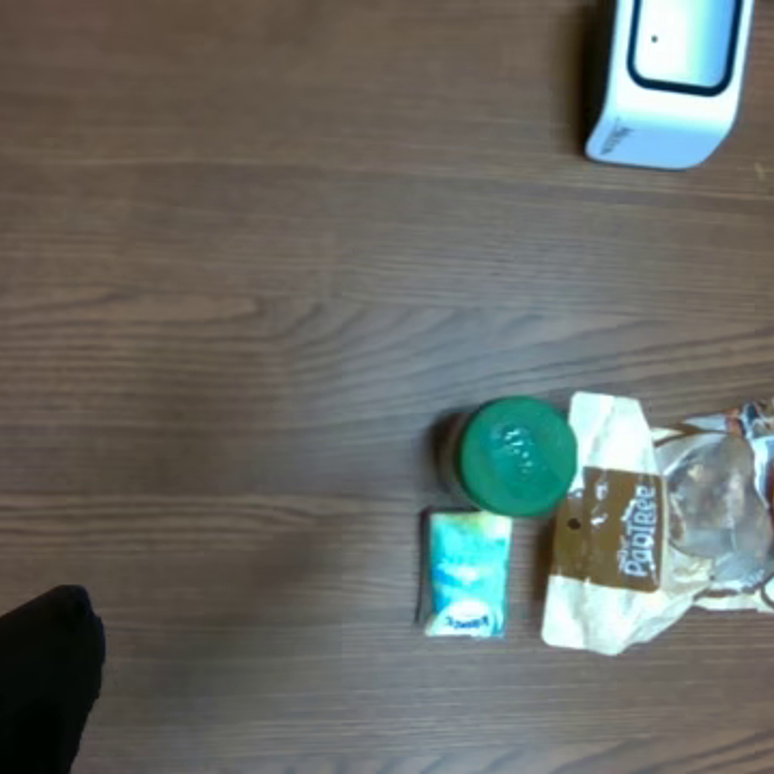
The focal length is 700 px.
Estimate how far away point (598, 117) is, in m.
0.454
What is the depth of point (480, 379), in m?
0.465
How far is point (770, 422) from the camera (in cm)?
48.8
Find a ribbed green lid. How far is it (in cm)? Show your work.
Location: (514, 465)
Edges: (459, 456), (575, 456)
Apparent span = 575 - 459 = 116 px
Real span ≈ 6.4 cm
Depth = focal length · real span / apparent span = 700 · 6.4 / 116 = 38.6 cm
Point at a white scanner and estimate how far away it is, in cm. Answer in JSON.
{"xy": [678, 44], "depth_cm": 43.4}
